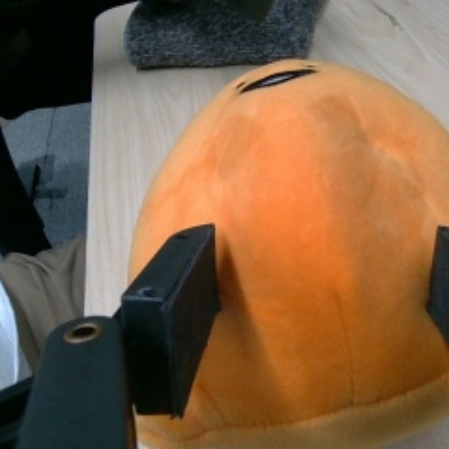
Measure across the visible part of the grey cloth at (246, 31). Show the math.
Physical size ~ 15.5 cm
Edge pixels: (125, 35), (312, 30)
Size in the image = sqrt((312 - 125)**2 + (35 - 30)**2) = 187 px
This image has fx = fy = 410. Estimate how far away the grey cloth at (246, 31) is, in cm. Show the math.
Depth = focal length * physical size / size in the image = 410 * 15.5 / 187 = 34.0 cm
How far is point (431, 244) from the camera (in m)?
0.096
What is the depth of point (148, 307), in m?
0.064
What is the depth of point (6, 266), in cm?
32.2
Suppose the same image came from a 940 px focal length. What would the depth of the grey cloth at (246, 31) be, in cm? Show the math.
Depth = focal length * physical size / size in the image = 940 * 15.5 / 187 = 77.9 cm
